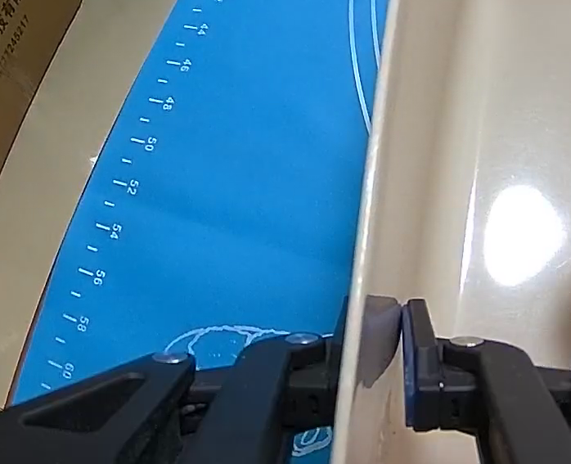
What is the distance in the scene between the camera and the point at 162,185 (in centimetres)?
24.1

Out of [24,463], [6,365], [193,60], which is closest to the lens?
[24,463]

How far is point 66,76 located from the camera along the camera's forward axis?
865mm

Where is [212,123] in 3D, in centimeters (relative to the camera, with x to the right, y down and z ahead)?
(-3.0, -4.3, 24.6)

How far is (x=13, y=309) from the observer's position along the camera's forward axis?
0.756 meters

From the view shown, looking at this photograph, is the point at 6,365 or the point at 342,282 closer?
the point at 342,282

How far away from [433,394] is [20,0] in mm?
869

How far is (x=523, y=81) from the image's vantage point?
0.732 feet

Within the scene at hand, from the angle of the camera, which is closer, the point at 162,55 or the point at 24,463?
the point at 24,463

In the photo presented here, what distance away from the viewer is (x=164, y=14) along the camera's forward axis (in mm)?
869

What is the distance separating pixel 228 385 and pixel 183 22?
0.215 meters

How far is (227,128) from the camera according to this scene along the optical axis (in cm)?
24.4

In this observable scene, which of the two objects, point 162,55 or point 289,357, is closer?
point 289,357

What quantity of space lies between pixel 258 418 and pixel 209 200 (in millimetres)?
162

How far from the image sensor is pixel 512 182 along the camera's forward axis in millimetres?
212

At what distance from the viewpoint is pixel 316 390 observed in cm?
9.6

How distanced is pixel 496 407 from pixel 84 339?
184 millimetres

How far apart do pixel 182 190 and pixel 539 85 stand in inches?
5.80

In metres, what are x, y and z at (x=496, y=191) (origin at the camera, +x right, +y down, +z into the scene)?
(0.076, -0.014, 0.213)

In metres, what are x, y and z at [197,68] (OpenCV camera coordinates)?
(-0.039, -0.070, 0.257)

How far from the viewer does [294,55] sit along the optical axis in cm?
24.9

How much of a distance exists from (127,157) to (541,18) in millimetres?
184

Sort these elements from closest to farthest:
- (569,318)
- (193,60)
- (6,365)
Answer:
(569,318) → (193,60) → (6,365)
